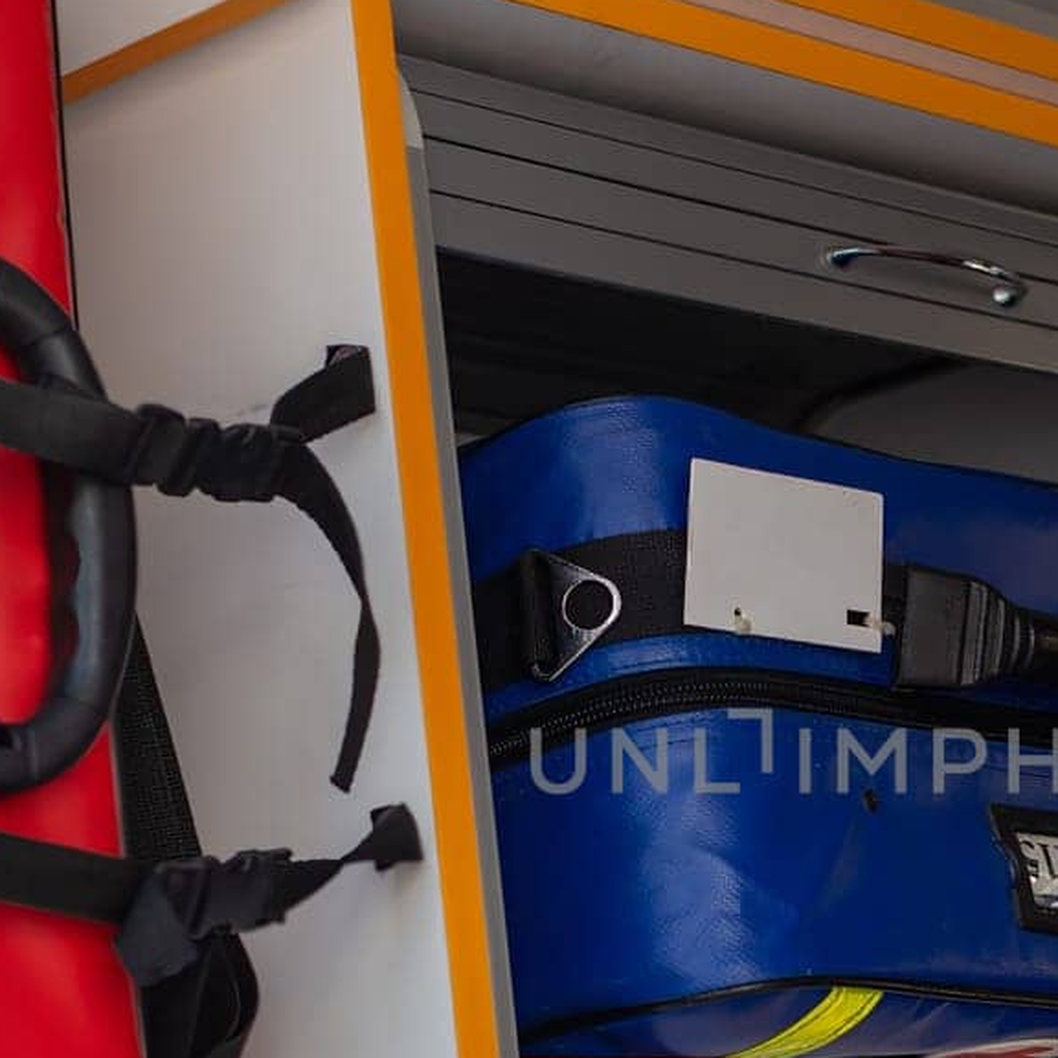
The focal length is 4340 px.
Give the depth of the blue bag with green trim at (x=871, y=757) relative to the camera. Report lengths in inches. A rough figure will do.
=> 75 inches.
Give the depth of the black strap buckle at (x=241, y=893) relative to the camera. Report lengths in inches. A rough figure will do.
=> 65 inches.
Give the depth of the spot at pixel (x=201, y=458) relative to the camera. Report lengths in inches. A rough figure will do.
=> 66 inches.
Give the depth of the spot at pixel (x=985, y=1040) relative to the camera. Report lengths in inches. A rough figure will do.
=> 75 inches.
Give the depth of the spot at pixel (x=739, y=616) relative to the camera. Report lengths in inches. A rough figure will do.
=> 73 inches.
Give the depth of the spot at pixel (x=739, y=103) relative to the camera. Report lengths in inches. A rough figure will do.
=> 77 inches.
